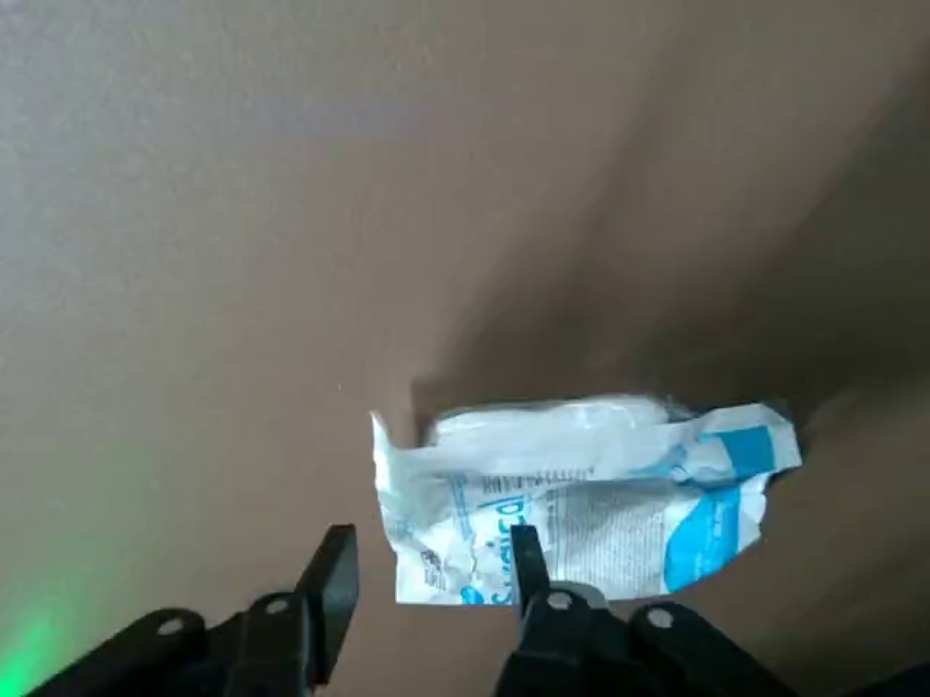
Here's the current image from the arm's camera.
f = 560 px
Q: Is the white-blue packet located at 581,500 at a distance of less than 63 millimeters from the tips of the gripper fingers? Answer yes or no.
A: yes
